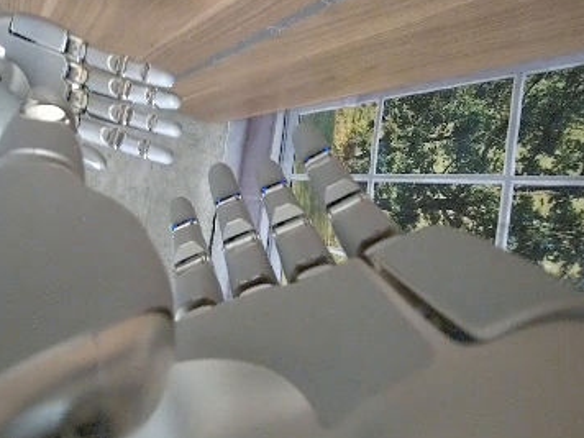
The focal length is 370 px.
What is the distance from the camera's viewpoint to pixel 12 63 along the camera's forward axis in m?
0.281

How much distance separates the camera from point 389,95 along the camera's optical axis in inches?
26.62

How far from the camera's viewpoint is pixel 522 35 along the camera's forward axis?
47.8cm

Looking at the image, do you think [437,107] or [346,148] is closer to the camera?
[437,107]

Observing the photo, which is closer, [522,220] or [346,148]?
[522,220]

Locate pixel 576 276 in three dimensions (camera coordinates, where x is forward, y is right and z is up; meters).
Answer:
(0.507, 0.323, -0.060)

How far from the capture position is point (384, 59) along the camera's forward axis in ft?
1.868

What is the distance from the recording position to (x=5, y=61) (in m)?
0.279

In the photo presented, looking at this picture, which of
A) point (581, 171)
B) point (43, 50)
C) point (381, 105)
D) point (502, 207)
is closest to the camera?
point (43, 50)

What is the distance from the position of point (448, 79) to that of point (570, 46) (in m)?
0.143

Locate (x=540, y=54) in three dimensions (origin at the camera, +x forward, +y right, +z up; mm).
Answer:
(520, 301, 190)

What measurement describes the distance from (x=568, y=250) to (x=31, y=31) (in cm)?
62.2

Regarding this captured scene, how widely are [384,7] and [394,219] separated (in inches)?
12.54

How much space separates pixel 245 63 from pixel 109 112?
36.6 centimetres

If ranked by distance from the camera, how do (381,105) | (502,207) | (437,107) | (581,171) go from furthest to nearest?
(381,105) > (437,107) > (502,207) > (581,171)

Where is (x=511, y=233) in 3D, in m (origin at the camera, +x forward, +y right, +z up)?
(0.549, 0.278, -0.016)

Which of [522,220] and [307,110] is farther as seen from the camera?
[307,110]

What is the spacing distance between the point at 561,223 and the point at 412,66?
0.870 feet

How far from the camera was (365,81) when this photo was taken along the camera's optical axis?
2.124ft

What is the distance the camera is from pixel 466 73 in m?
0.586

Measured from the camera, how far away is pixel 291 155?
847 mm

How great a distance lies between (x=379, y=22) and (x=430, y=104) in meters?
0.197

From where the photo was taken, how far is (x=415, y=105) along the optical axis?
0.644m
